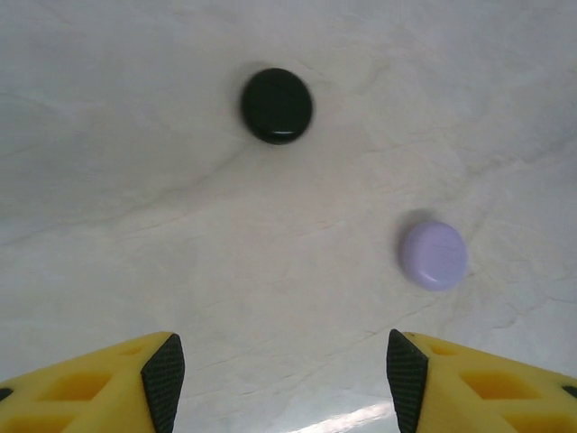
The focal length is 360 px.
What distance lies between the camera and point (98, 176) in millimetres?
203

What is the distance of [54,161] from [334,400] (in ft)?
0.734

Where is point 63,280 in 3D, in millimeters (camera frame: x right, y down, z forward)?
(-120, 35, 192)

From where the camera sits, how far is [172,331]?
0.673ft

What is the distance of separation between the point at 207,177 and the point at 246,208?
0.103 ft

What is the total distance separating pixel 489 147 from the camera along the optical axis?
29.5 centimetres

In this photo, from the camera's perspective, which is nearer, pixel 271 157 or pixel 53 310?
pixel 53 310

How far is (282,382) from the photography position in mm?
220

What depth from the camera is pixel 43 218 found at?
19.2cm

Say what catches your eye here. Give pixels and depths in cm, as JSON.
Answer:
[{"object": "lilac charging case", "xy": [434, 255], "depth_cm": 24.6}, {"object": "black charging case", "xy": [277, 105], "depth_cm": 22.2}]

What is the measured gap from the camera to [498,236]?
0.286 metres

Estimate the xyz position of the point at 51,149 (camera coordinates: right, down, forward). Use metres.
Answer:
(-0.131, -0.039, 0.198)

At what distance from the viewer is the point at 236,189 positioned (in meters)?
0.227

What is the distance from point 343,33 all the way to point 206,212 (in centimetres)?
17.0

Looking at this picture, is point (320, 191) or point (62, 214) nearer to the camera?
point (62, 214)

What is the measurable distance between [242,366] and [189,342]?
36 mm

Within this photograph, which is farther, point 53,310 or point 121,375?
point 53,310

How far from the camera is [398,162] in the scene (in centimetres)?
26.5
